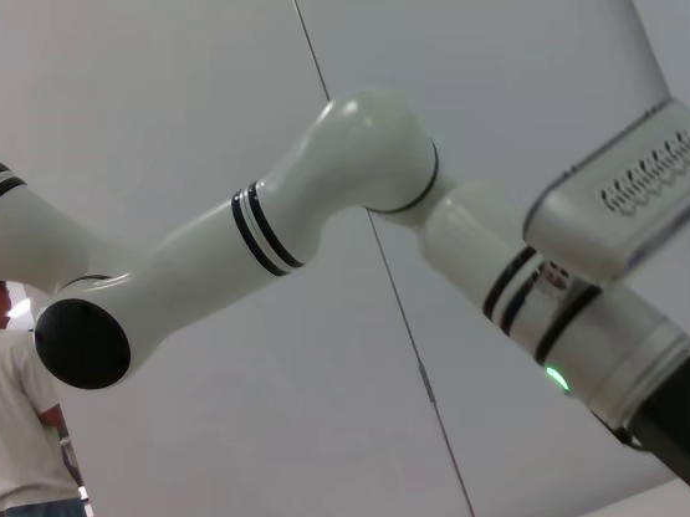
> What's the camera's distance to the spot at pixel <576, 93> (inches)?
35 in.
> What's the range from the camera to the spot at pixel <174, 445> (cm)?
86 cm.
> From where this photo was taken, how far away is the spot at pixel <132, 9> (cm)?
88 cm.
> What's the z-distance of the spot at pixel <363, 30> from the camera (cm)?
88 cm.
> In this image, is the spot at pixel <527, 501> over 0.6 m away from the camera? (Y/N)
Y.
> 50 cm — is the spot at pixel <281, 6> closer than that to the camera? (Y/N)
N.
